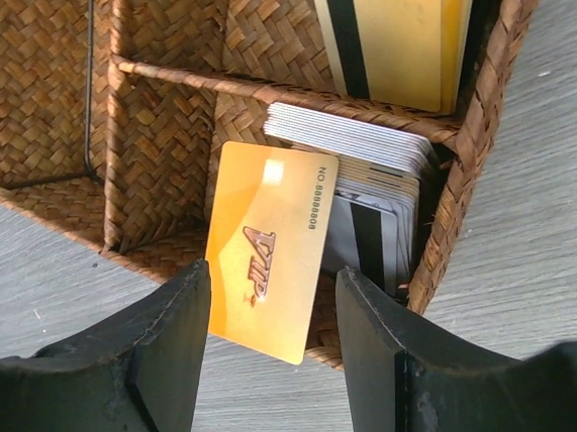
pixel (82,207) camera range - 27.0 cm
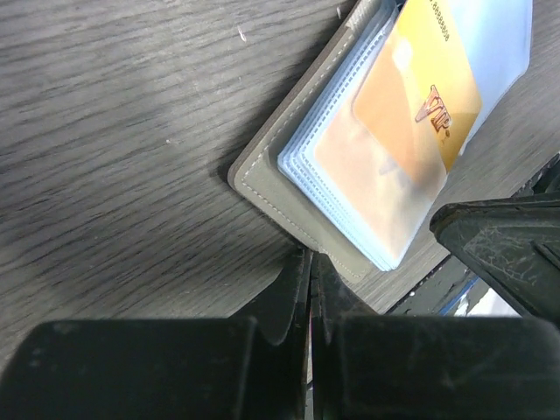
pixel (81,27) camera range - 7.8 cm
